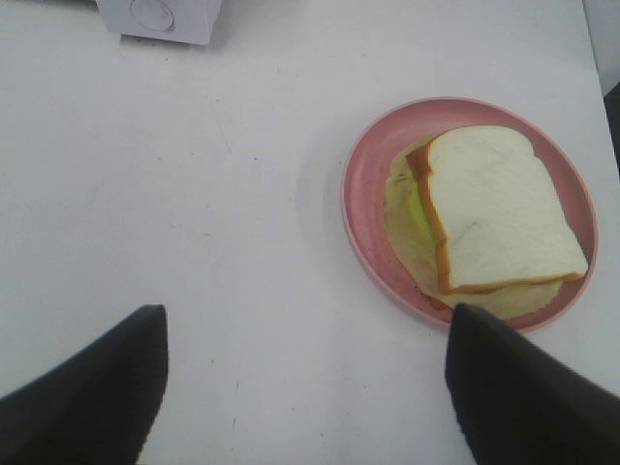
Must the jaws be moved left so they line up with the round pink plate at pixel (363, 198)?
No

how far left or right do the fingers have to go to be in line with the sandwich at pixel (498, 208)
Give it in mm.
Just about 147 mm right.

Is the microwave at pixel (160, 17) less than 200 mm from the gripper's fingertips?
No

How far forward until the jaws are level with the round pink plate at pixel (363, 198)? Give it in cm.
27.9 cm from the fingertips.

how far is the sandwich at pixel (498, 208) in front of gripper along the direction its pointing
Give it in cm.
Roughly 23.9 cm ahead of the tips.

